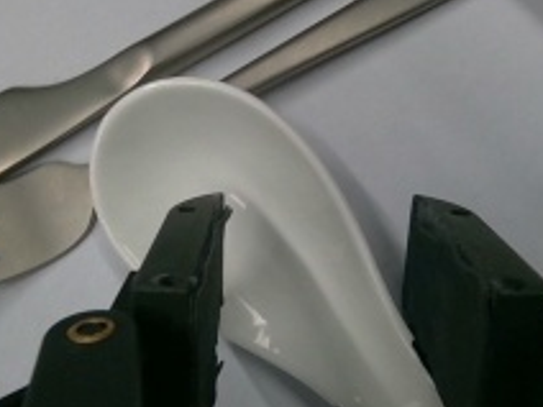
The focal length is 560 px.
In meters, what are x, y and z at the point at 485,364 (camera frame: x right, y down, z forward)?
(0.026, 0.019, 0.067)

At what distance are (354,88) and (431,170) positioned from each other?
0.026 meters

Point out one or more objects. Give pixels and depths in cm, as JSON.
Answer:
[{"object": "white ceramic spoon", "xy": [231, 175], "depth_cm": 10.0}]

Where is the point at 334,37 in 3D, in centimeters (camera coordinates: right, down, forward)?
(1.5, -3.9, 13.0)

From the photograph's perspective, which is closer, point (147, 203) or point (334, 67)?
point (147, 203)

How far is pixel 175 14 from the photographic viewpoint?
0.139 meters

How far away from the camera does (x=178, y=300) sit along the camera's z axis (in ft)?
0.220

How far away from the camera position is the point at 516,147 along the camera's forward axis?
4.64 inches

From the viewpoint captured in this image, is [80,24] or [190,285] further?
[80,24]

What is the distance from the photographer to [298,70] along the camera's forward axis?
0.128 metres

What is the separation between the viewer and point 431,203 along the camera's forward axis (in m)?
0.092

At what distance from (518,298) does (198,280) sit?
0.127ft

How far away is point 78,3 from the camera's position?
0.472ft

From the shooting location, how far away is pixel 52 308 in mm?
116

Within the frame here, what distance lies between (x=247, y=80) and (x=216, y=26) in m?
0.018

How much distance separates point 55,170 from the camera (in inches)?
5.00

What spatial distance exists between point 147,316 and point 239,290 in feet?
0.096

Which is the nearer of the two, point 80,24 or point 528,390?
point 528,390
